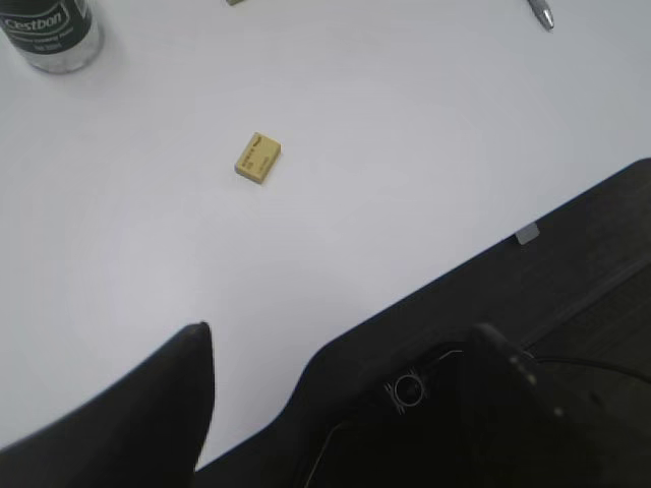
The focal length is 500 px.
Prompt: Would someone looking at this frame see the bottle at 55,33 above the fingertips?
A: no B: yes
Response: B: yes

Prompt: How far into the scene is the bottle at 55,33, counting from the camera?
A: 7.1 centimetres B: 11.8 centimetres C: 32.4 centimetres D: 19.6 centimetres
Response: C: 32.4 centimetres

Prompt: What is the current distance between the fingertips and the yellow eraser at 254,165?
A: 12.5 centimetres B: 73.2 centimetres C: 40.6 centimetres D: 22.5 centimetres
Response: D: 22.5 centimetres

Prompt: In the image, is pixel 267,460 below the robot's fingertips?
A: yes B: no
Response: A: yes

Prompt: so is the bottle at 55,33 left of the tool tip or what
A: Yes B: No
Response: A: Yes

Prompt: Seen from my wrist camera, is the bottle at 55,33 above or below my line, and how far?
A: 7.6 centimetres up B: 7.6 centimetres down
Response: A: 7.6 centimetres up

